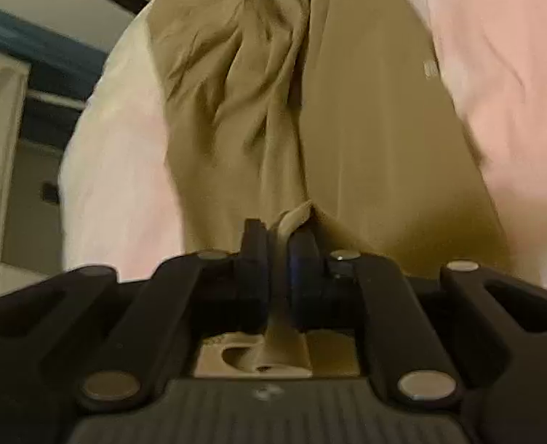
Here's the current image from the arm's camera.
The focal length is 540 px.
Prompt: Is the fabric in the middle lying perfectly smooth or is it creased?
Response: creased and bunched

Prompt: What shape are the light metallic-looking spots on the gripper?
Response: round

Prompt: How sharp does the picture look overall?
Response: It is rather soft and blurry, with little fine detail visible.

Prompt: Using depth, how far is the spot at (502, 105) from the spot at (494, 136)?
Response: 1.9 centimetres

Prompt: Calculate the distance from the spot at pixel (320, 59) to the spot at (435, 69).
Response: 9.6 centimetres

